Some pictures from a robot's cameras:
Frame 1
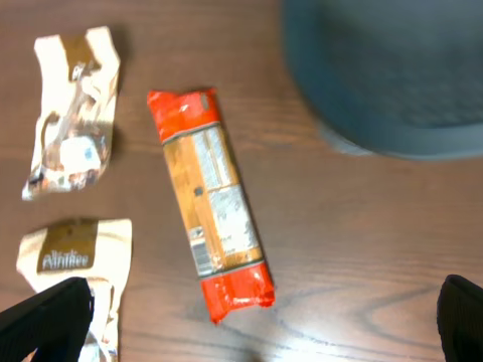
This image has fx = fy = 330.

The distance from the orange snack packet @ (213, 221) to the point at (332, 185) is 6 in.
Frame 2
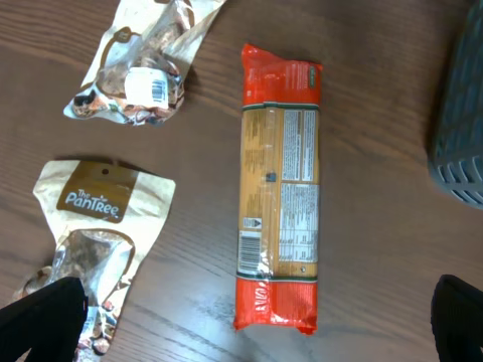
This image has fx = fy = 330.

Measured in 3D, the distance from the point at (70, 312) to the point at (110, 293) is 12 in.
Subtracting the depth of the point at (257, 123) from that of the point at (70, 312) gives -10 in.
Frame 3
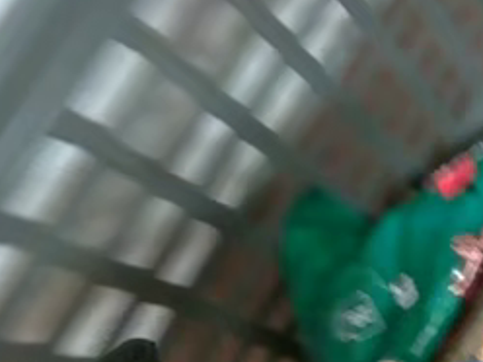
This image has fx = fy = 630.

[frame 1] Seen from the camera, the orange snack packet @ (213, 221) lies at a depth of 16 in.
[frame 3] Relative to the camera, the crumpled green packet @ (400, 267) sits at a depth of 10 in.
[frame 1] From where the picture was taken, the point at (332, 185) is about 17 in away.
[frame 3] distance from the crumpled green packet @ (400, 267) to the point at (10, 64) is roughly 6 in
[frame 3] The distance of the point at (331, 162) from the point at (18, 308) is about 6 in.
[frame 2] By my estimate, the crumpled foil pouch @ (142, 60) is 14 in from the camera.
